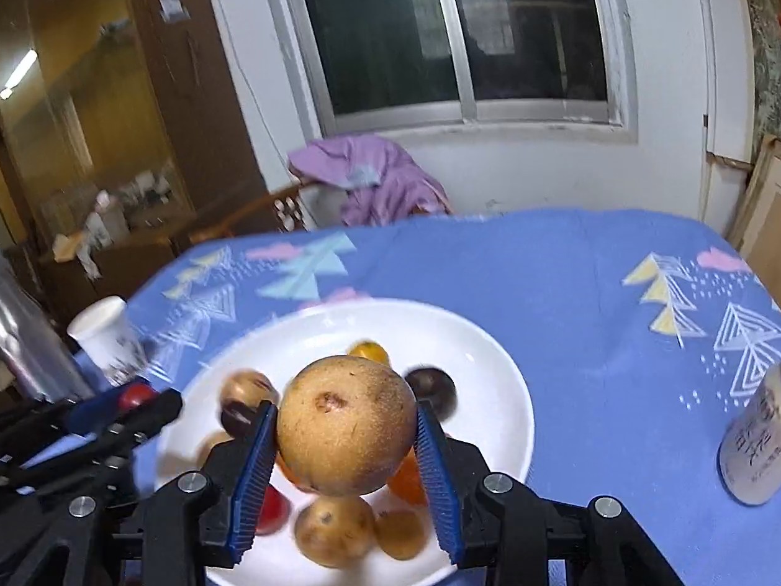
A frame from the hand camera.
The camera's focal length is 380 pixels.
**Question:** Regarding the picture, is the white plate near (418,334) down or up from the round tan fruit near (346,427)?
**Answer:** Up

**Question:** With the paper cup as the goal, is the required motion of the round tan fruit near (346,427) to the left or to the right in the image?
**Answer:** Left

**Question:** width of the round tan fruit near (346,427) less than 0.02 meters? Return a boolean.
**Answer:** False

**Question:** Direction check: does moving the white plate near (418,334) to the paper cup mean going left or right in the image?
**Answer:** Left

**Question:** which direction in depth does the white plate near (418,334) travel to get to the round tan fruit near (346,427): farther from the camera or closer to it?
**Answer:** Closer

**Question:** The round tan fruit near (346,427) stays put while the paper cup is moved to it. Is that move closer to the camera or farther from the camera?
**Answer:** Closer

